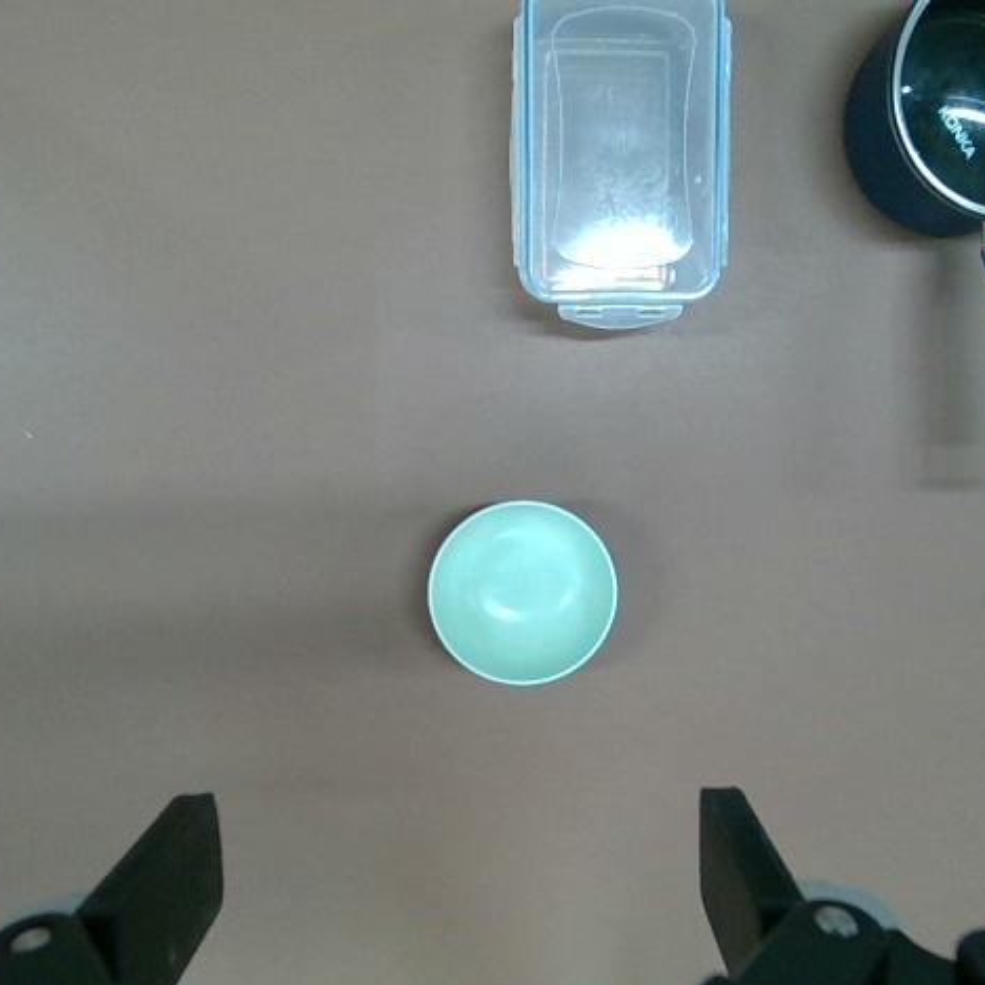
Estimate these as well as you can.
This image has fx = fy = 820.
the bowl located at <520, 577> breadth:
14cm
